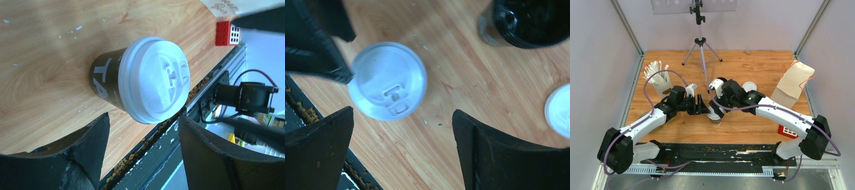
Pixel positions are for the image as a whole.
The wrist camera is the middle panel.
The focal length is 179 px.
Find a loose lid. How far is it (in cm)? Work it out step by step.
Pixel: (569, 111)
Edges: (565, 84), (565, 137)
Size in the image = 137 - 84 = 53 px
True size ≈ 8.9 cm
Distance from the camera = focal length · true size / size in the image = 179 · 8.9 / 53 = 30.1 cm
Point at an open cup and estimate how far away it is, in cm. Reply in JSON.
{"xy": [540, 15], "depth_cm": 22.8}
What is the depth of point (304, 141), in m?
0.080
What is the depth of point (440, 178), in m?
0.321
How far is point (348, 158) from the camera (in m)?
0.337
